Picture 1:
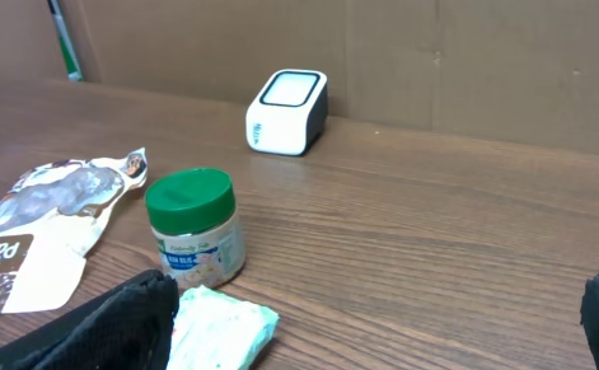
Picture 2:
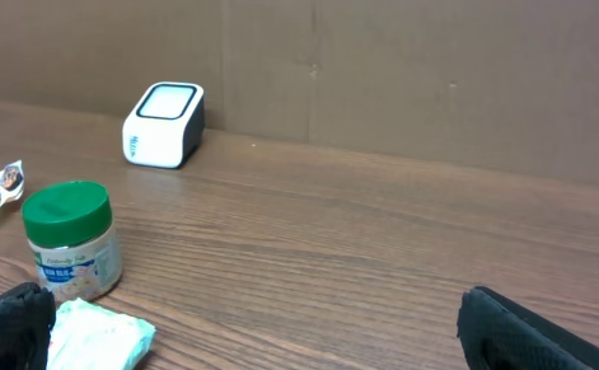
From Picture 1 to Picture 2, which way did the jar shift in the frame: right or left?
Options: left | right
left
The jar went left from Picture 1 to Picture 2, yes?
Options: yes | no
yes
